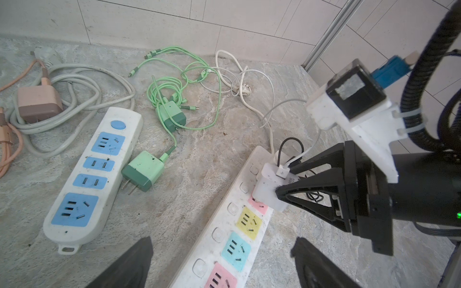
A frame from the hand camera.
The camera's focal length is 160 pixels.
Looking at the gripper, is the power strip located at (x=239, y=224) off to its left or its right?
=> Aligning the TCP with the power strip located at (x=239, y=224) requires a shift to the right.
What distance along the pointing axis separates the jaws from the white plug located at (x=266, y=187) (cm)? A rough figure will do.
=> Along the tool axis, the white plug located at (x=266, y=187) sits beyond the tool tip by 13 centimeters.
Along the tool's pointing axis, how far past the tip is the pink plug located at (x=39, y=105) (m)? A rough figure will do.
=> Counting only the direction the gripper points, the pink plug located at (x=39, y=105) is ahead of the jaw tips by 0.17 meters.
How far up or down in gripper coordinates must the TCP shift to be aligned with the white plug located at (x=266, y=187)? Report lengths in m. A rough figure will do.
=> The gripper's vertical error to the white plug located at (x=266, y=187), expressed in its own frame, is 0.06 meters down.
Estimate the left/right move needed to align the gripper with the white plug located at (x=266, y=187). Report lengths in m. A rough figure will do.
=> Compared with the fingertips, the white plug located at (x=266, y=187) sits off to the side by 0.06 meters to the right.
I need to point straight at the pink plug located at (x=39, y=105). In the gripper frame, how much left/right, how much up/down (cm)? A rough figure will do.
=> To center the pink plug located at (x=39, y=105) on the tool axis, the gripper moves 26 centimeters to the left and 4 centimeters up.
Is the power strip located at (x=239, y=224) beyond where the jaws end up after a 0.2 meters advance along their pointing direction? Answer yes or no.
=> No.
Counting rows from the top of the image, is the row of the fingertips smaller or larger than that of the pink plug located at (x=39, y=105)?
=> The row number is larger for the fingertips.
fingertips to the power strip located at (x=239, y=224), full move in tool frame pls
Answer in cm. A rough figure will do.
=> In the end effector's own frame, reaching the power strip located at (x=239, y=224) takes a move of 2 centimeters to the right, 10 centimeters down and 10 centimeters forward.
